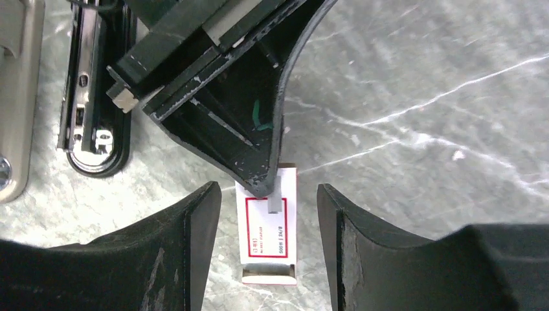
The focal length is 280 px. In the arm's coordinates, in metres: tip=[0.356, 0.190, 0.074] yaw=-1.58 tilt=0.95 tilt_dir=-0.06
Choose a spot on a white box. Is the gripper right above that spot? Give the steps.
White box: pixel (267, 230)
Where the gripper would land: (267, 187)
Offset right in the image ≈ 0.000 m
Offset up in the image ≈ -0.028 m
Image right, in the arm's axes = (cos(yaw), sin(yaw)) = (cos(-1.58), sin(-1.58)) = (-0.009, -1.000)
Image up, in the arm's axes = (-sin(yaw), cos(yaw)) = (1.000, -0.009)
Move = offset right * image right + offset up * image up = 0.000 * (-0.009, -1.000) + (-0.028) * (1.000, -0.009) = (-0.028, 0.000) m
New position = tip + move = (0.356, 0.190) + (-0.028, 0.000) = (0.328, 0.190) m
Distance to move = sqrt((-0.028)^2 + 0.000^2) = 0.028 m
Lined up (within 0.02 m)? 0.028 >= 0.02, so no
